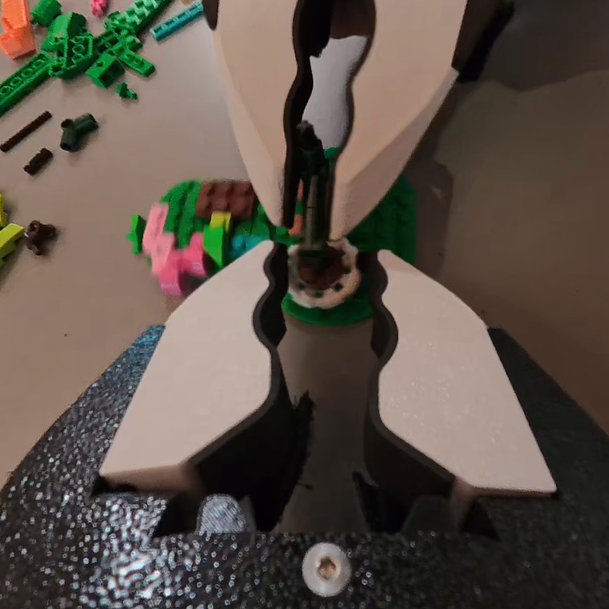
i need the depth for point [24, 171]
[meters]
=> Estimated at 0.217 m.
What's the depth of point [302, 407] in this frame (meters)?
=> The camera is 0.145 m from point [302, 407].
Please report the distance between the lens and point [417, 318]. [meters]
=> It's about 0.095 m away.
the depth at point [555, 170] (meters)?
=> I'd say 0.155 m.
Camera distance of point [131, 191] (meters)?
=> It's about 0.197 m away.
